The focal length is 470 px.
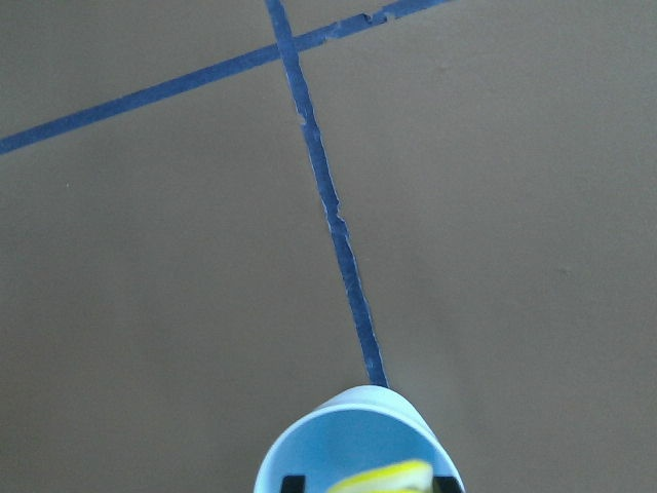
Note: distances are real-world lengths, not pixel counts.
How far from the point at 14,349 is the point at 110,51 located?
18.9 centimetres

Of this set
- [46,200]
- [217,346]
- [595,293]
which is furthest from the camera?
[46,200]

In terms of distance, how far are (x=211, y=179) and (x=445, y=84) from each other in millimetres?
142

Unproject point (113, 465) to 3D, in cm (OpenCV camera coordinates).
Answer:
(-12.4, 12.6, 27.1)

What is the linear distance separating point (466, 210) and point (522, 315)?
0.062 meters

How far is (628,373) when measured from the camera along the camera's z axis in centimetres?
23.8

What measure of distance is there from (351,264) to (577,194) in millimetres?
124

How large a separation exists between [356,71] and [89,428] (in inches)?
10.09

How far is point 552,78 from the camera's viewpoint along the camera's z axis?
25.4cm

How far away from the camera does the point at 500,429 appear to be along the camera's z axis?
0.244m

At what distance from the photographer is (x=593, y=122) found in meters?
0.249

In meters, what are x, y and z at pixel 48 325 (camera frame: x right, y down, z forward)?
(-0.167, 0.048, 0.282)

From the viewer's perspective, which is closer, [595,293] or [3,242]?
[595,293]

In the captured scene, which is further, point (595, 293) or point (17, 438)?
point (17, 438)

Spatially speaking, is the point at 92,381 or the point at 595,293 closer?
the point at 595,293

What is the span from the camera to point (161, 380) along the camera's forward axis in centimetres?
27.1

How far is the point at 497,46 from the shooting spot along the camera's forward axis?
0.259m

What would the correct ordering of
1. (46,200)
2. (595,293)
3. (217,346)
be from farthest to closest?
(46,200) > (217,346) > (595,293)

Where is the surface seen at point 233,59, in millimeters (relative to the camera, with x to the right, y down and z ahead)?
(-57, -109, 279)

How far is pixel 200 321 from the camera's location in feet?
0.885

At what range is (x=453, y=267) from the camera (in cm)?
25.3

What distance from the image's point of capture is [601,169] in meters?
0.247

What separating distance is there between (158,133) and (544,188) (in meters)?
0.220
